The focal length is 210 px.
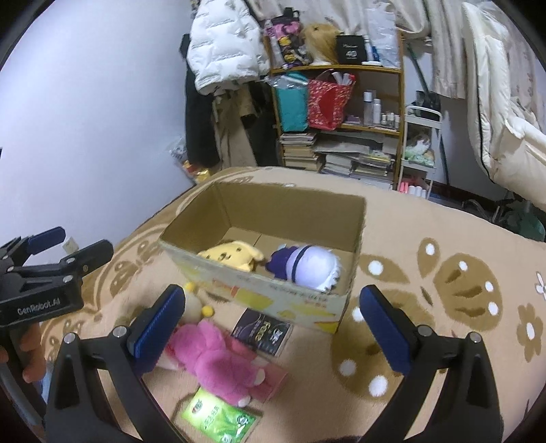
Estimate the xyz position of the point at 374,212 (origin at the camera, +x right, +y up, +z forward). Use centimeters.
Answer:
(21.4, 2.8, 40.3)

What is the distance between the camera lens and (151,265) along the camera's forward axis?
1.209 ft

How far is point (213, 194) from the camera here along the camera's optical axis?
0.344 metres

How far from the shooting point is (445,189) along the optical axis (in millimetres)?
1007

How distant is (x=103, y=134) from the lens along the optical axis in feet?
2.553

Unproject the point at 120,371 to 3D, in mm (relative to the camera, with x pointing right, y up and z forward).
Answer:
(-49, -47, 41)

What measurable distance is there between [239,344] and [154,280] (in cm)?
21.5

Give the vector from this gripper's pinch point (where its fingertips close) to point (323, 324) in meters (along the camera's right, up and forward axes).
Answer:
(0.058, -0.078, 0.092)

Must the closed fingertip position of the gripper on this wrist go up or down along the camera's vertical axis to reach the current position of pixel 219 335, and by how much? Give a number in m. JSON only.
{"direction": "down", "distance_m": 0.087}

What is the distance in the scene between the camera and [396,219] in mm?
376

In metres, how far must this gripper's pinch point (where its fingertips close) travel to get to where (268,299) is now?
0.103

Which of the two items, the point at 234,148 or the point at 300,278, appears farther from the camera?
the point at 234,148

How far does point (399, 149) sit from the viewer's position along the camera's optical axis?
87.2 centimetres

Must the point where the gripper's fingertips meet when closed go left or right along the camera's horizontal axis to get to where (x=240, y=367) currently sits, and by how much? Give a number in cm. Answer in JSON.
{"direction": "left", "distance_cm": 3.4}

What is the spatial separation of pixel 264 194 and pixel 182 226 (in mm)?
133

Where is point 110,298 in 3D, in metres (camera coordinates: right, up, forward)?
(-0.336, -0.150, 0.320)

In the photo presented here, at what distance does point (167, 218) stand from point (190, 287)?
0.929 feet

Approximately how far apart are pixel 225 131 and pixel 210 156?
0.562 ft

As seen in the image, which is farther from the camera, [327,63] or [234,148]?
[234,148]

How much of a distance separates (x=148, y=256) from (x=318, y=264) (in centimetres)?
36.4

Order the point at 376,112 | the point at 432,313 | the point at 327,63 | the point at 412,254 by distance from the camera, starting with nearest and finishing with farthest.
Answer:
the point at 432,313 < the point at 412,254 < the point at 327,63 < the point at 376,112

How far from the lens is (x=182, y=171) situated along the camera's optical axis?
4.221 feet

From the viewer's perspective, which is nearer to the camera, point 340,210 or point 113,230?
point 340,210

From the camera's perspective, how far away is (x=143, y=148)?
1.007m

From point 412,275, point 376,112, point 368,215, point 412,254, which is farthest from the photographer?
point 376,112

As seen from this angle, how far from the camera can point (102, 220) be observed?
0.914 meters

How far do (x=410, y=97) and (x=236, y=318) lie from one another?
1.333 metres
